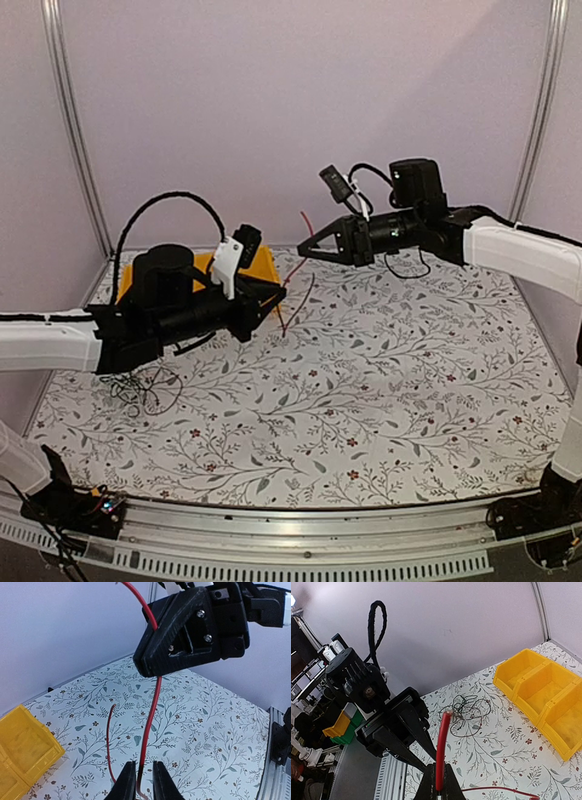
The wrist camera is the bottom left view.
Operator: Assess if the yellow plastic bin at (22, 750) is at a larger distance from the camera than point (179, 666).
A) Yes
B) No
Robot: A
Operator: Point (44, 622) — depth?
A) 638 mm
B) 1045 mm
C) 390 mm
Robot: C
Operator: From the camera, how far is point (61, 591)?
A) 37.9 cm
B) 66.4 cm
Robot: A
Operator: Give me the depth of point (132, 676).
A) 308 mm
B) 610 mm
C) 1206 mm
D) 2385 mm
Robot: B
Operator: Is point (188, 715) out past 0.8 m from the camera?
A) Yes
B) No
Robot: B
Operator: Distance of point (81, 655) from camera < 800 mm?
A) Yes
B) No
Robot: A
